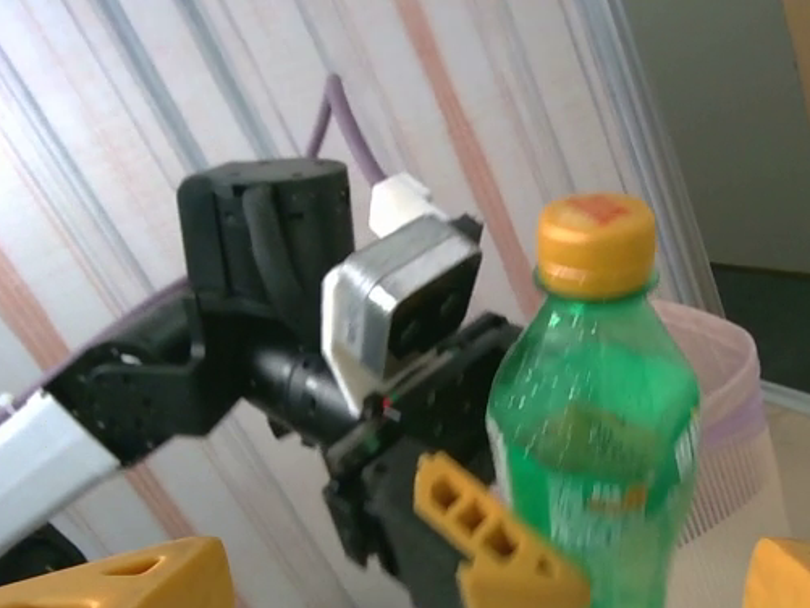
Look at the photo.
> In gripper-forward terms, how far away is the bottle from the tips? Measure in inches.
3
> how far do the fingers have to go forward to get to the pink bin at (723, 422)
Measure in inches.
12
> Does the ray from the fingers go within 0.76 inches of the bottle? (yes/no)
No
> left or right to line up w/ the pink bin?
right
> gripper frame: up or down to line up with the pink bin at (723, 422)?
down
